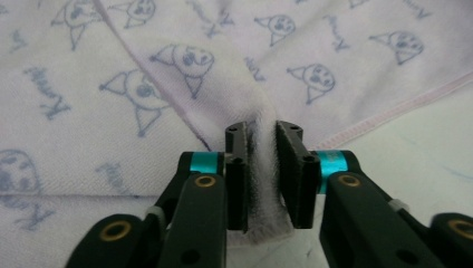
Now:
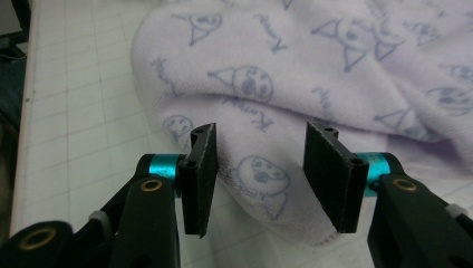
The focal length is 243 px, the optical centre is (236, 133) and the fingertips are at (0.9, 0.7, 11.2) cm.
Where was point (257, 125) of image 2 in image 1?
[26, 223]
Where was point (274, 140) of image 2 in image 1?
[43, 248]
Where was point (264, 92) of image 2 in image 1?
[27, 183]
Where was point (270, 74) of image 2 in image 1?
[36, 158]
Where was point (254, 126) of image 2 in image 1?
[21, 227]
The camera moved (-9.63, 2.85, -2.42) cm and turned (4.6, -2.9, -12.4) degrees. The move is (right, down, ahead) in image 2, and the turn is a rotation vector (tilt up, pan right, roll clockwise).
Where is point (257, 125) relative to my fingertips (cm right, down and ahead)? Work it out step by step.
In image 1: (26, 223)
Lens distortion: small
Without the rotation = (26, 223) rotated by (-4.6, 2.9, 12.4) degrees = (26, 195)
Disparity in x = 26 − 257 = -231 px
Pixels from centre = 26 − 236 = -210 px
Depth = (focal length × move right − pixels from centre × move ahead) ÷ disparity = (243 × (-9.63) − (-210) × (-2.42)) ÷ (-231) = (-2340.09 − 508.2) ÷ (-231) = -2848.29 ÷ (-231) = 12.3 cm
Right of the camera = (x − centre x) × depth ÷ focal length = (257 − 236) × 12.3 ÷ 243 = 1.1 cm
Down from the camera = (y − centre y) × depth ÷ focal length = (125 − 133) × 12.3 ÷ 243 = -0.4 cm
Offset = (right, down, depth) − fingertips = (1.1, -0.4, 12.3) − (0.9, 0.7, 11.2) = (0.2, -1.1, 1.1) cm
Between the fingers? maybe
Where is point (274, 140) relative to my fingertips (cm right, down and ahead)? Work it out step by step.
In image 1: (43, 248)
Lens distortion: small
Without the rotation = (43, 248) rotated by (-4.6, 2.9, 12.4) degrees = (34, 224)
Disparity in x = 34 − 274 = -240 px
Pixels from centre = 34 − 236 = -202 px
Depth = (focal length × move right − pixels from centre × move ahead) ÷ disparity = (243 × (-9.63) − (-202) × (-2.42)) ÷ (-240) = (-2340.09 − 488.84) ÷ (-240) = -2828.93 ÷ (-240) = 11.8 cm
Right of the camera = (x − centre x) × depth ÷ focal length = (274 − 236) × 11.8 ÷ 243 = 1.8 cm
Down from the camera = (y − centre y) × depth ÷ focal length = (140 − 133) × 11.8 ÷ 243 = 0.3 cm
Offset = (right, down, depth) − fingertips = (1.8, 0.3, 11.8) − (0.9, 0.7, 11.2) = (0.9, -0.4, 0.6) cm
Between the fingers? maybe
